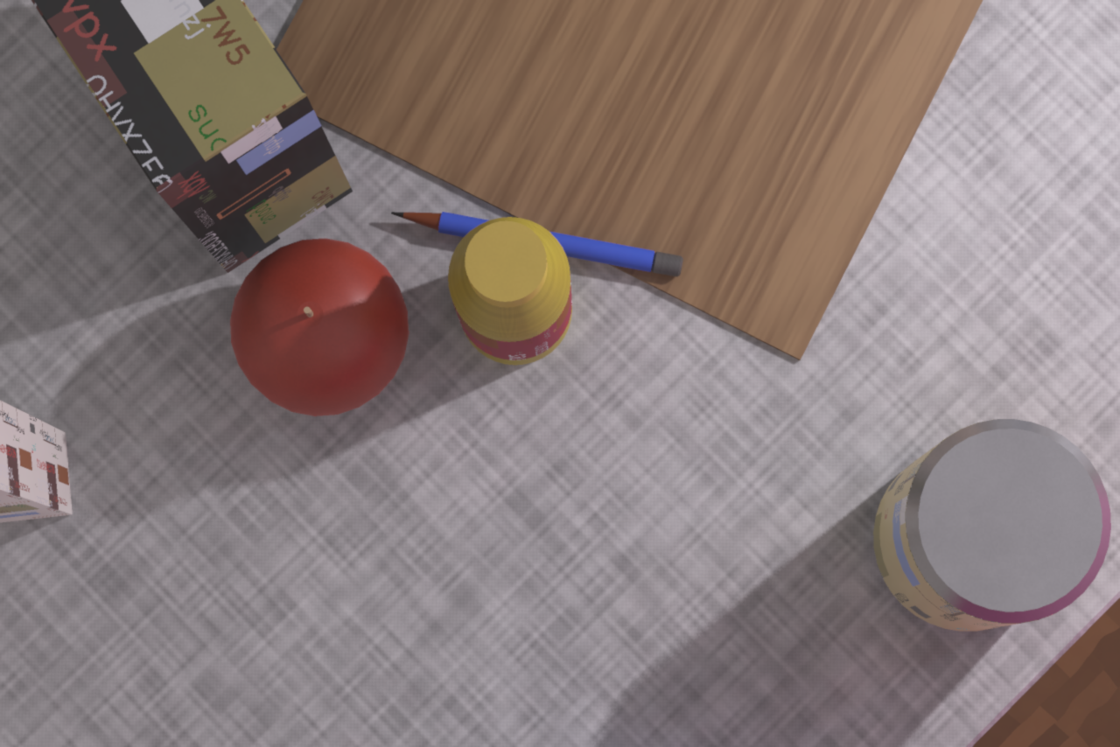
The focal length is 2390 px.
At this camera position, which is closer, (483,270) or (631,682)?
(483,270)

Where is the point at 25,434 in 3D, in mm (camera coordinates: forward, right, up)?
(907, -202, -23)

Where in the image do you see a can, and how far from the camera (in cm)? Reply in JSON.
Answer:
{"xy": [993, 527], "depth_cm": 86.0}

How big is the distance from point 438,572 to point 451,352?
9.0 cm

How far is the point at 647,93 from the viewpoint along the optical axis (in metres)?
0.993

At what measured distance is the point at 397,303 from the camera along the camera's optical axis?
3.081ft

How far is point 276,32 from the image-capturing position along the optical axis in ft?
3.286

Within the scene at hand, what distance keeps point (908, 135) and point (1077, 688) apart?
2.705 feet

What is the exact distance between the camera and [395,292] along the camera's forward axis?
94.1cm

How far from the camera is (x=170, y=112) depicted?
83.0 centimetres

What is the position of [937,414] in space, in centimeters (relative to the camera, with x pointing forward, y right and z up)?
(97.6, 15.4, -1.7)

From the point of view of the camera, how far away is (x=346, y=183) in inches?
38.32

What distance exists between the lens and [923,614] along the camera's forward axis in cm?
94.0

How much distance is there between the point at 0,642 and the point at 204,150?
0.256 metres

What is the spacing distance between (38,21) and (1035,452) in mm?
450

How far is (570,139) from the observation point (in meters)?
0.990

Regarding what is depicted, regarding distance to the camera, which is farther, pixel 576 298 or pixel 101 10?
pixel 576 298

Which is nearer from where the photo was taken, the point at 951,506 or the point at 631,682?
the point at 951,506
